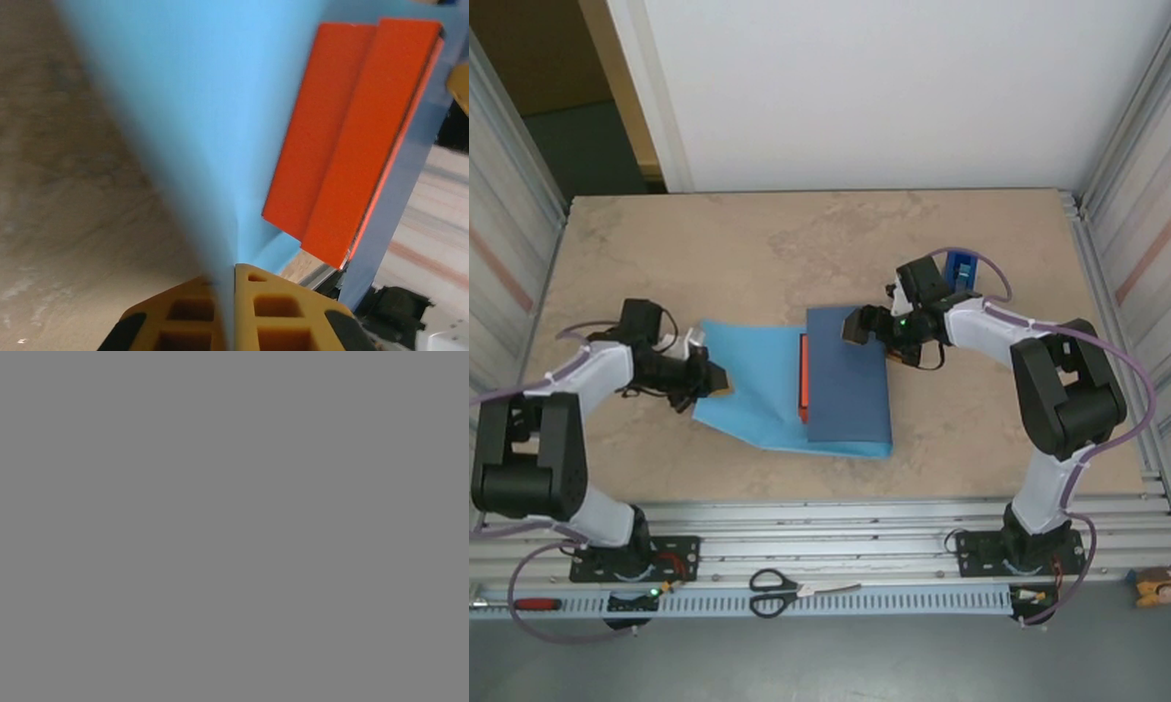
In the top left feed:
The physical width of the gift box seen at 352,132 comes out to 70 mm.
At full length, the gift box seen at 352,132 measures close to 146 mm.
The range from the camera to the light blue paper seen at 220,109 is 150 mm.
